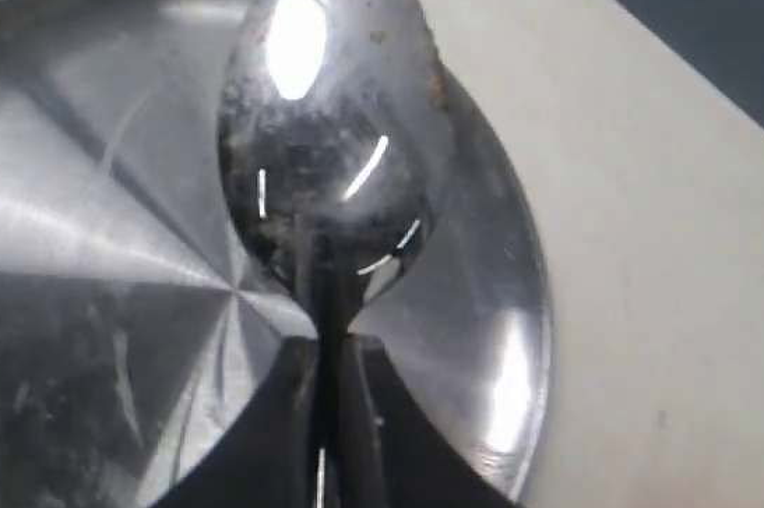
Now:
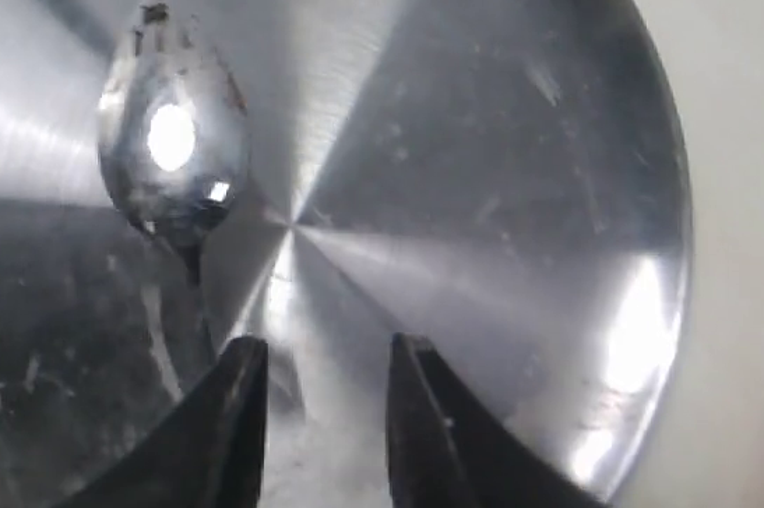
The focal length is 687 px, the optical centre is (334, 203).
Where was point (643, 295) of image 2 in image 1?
[515, 365]
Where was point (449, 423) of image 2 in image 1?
on the gripper
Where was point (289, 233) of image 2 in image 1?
[233, 297]
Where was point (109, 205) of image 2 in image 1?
[88, 270]
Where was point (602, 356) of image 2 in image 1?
[483, 416]
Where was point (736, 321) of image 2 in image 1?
[602, 398]
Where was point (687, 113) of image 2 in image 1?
[555, 225]
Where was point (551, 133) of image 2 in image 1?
[442, 232]
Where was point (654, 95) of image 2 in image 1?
[521, 207]
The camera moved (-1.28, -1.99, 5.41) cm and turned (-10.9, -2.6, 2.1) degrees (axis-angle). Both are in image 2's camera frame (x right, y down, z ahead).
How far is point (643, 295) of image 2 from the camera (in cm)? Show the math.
In image 1: (515, 365)
Lens distortion: small
Without the rotation = (515, 365) rotated by (10.9, 2.6, -2.1) degrees = (547, 225)
Disparity in x = 547 − 643 = -96 px
Pixels from centre = 547 − 334 = 213 px
Depth = (focal length × move right − pixels from centre × move ahead) / disparity = (687 × (-1.28) − 213 × 5.41) / (-96) = (-879.36 − 1152.33) / (-96) = -2031.69 / (-96) = 21.2 cm
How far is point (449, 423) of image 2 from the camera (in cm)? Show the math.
In image 1: it moves with the camera, so can't triangulate
Depth by eye ≈ 8.8 cm
